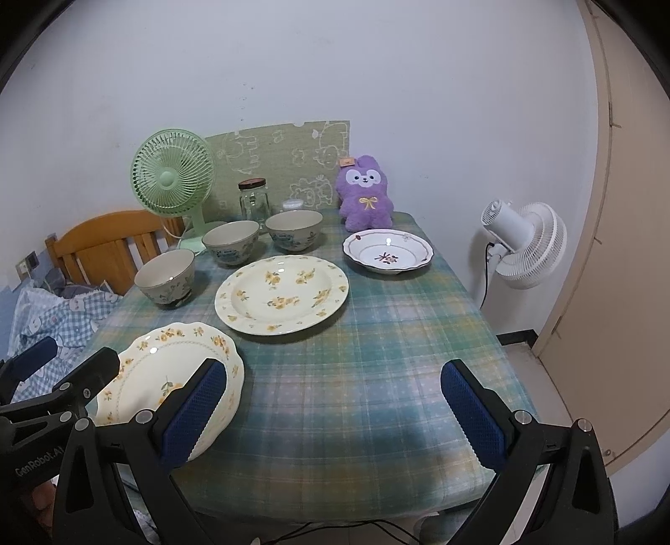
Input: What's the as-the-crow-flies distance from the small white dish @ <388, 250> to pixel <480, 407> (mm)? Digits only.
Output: 483
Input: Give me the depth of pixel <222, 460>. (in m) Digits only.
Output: 0.20
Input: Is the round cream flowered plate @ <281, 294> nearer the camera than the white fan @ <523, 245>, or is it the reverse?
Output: round cream flowered plate
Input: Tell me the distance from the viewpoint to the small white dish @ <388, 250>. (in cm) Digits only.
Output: 53
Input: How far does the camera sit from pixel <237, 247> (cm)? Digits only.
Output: 47
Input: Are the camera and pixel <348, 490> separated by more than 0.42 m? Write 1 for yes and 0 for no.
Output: 0
